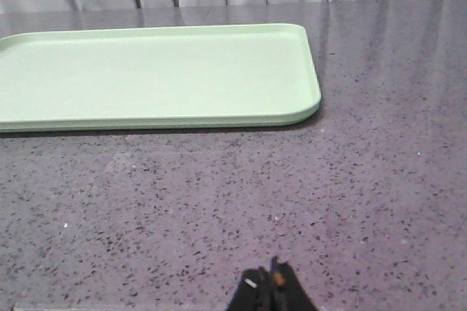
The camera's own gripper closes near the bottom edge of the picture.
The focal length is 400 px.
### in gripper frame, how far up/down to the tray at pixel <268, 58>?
up 4.9 centimetres

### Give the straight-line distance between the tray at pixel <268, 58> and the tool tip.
about 36.3 centimetres

